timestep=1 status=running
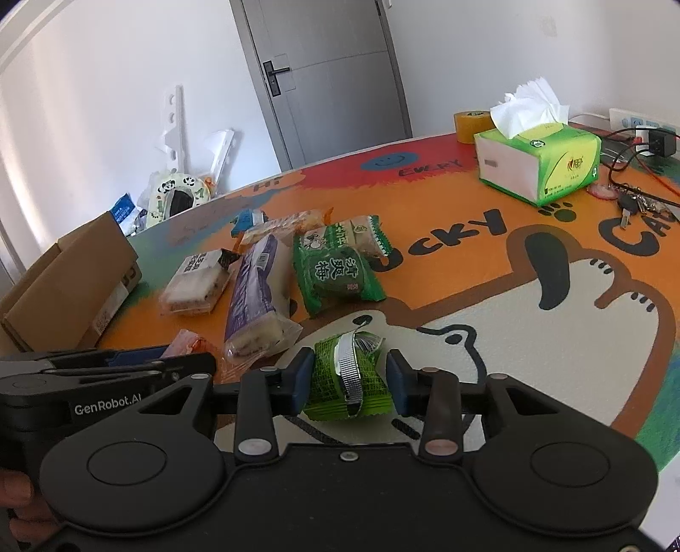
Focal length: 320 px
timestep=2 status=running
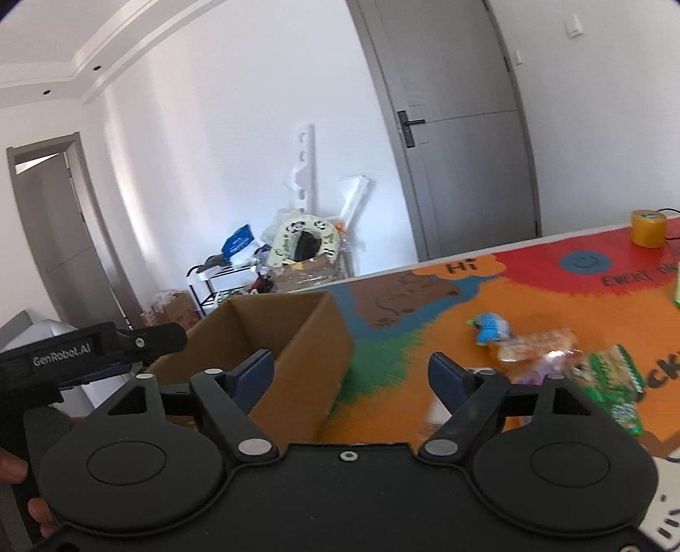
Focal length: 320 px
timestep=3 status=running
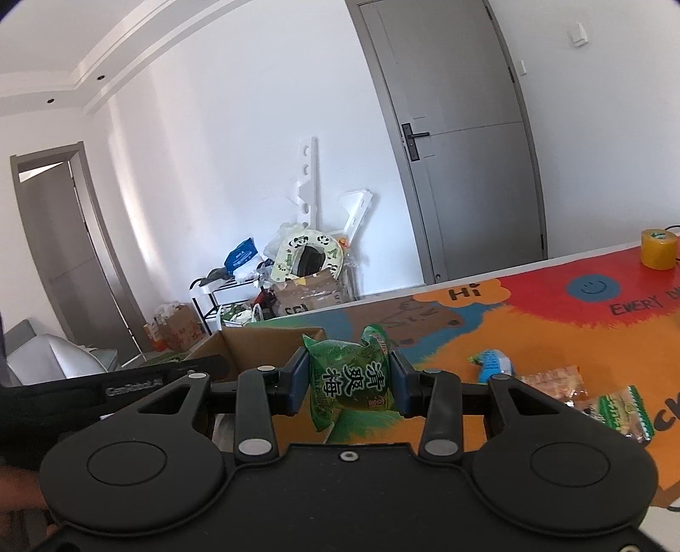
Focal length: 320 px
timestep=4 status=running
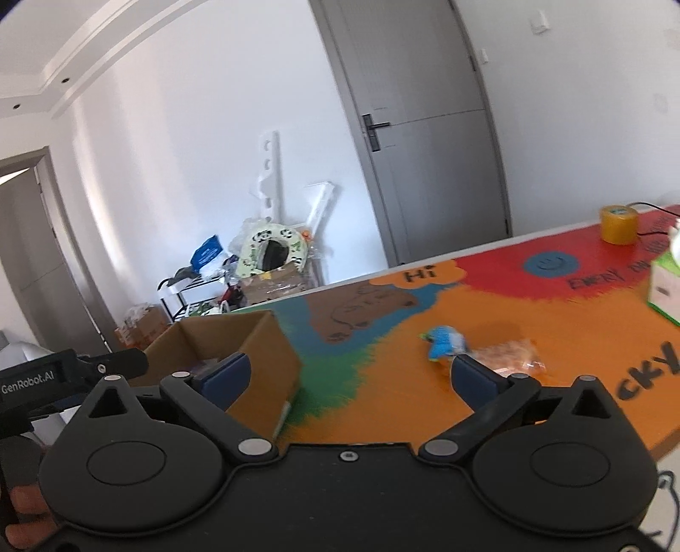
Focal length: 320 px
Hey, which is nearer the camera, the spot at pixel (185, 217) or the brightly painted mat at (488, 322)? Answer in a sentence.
When the spot at pixel (185, 217) and the brightly painted mat at (488, 322) are compared by distance to the camera, the closer is the brightly painted mat at (488, 322).

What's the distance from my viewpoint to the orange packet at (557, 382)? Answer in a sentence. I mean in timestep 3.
From the lens, the orange packet at (557, 382) is about 9.4 inches away.

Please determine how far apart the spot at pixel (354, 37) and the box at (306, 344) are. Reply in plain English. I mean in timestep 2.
Straight-line distance, the spot at pixel (354, 37) to the box at (306, 344): 77.4 inches.

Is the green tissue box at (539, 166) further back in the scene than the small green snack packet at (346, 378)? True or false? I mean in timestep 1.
true

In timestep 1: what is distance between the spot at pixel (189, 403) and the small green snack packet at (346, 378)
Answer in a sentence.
The small green snack packet at (346, 378) lies at a distance from the spot at pixel (189, 403) of about 2.6 inches.

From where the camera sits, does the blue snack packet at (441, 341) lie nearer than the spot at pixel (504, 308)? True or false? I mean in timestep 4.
true

